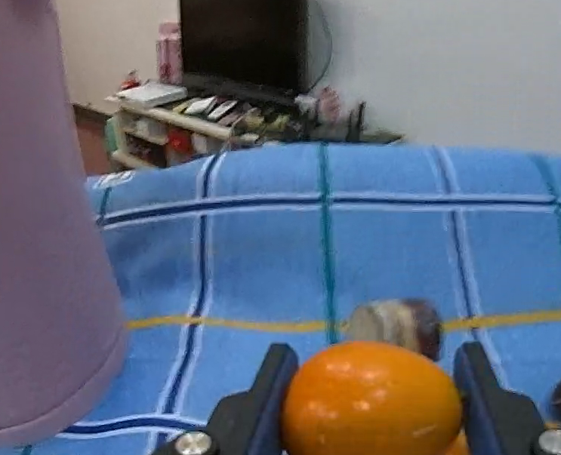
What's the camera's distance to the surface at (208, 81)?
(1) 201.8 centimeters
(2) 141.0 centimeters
1

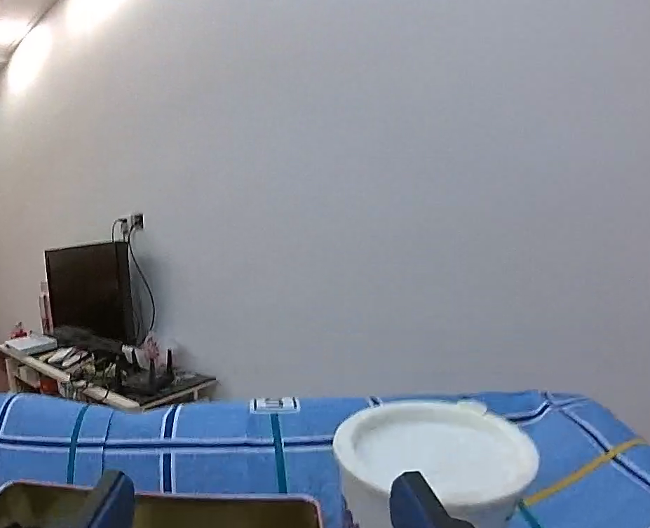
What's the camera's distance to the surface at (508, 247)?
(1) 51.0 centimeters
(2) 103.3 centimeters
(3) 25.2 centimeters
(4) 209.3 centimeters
2

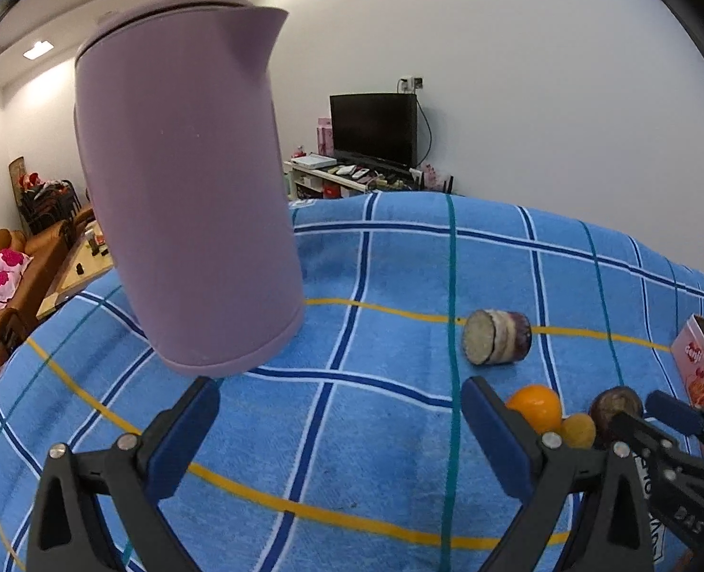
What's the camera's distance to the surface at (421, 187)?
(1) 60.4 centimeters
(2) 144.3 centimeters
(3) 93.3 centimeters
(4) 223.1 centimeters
2

